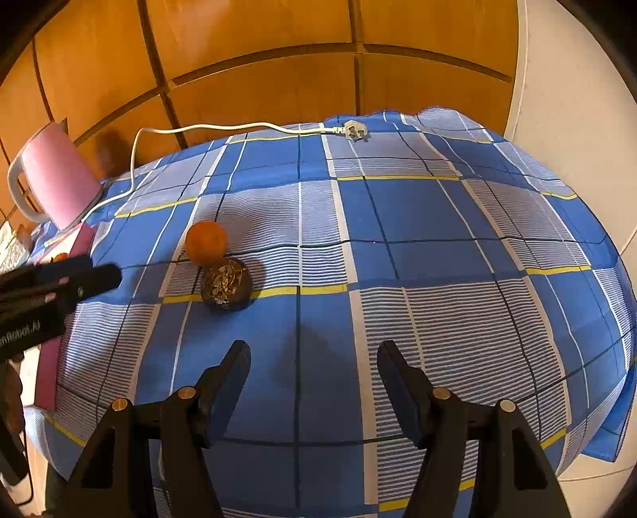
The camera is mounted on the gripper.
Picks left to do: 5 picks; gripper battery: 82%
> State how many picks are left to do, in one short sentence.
There are 5 picks left to do.
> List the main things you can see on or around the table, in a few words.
Orange fruit, dark round object, white cable with plug, pink pitcher, checked tablecloth, black grippers.
> how far away is the spot at (319, 138) from the camera in this shot
In centimeters, please. No need to be exact.
About 35 centimeters
> What's the 3D distance the spot at (319, 138) to the plug near (354, 130), in centimeters? No need to be exact.
About 6 centimeters
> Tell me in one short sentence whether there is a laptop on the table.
No, there is no laptop on the table.
> Along the viewing direction, how far away is the spot at (381, 399), in centimeters? No need to be exact.
About 13 centimeters
> For the spot at (495, 194) and the plug near (354, 130), which is farther from the camera?
The plug near (354, 130)
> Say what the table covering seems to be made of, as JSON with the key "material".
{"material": "fabric"}
